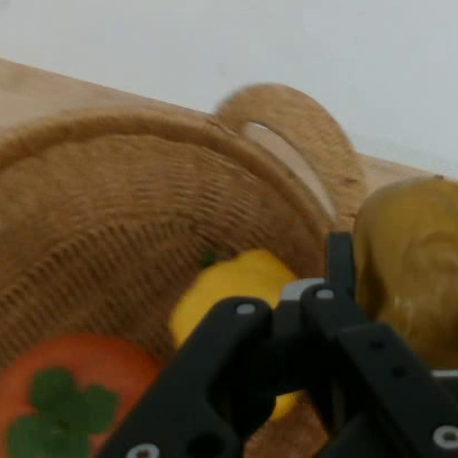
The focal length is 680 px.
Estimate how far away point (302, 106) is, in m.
0.329
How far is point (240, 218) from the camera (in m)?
0.405
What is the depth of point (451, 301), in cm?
15.2
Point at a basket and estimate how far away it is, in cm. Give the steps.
Location: (94, 210)
Edge pixels: (60, 116), (166, 319)
Size in the image = √((166 − 60)² + (319 − 116)²) = 229 px
True size ≈ 13.4 cm
Distance from the camera = focal length × true size ÷ size in the image = 680 × 13.4 ÷ 229 = 39.8 cm
